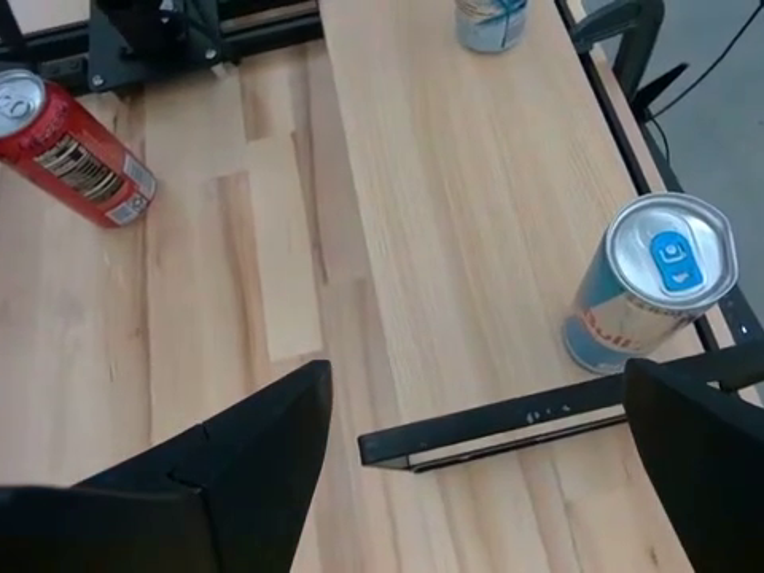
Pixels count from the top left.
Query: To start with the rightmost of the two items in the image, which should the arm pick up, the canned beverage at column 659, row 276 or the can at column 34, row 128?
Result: the canned beverage
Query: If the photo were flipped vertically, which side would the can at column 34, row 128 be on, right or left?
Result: left
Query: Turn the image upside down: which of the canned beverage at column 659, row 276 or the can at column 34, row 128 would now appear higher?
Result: the canned beverage
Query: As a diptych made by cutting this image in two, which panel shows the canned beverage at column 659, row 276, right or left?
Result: right
